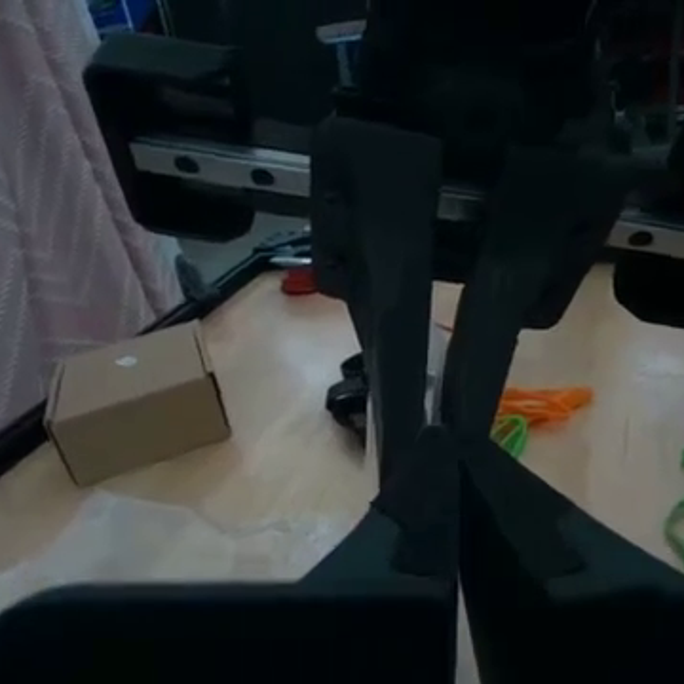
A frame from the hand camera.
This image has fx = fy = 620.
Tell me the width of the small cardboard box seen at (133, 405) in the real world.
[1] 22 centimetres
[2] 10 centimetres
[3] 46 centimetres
2
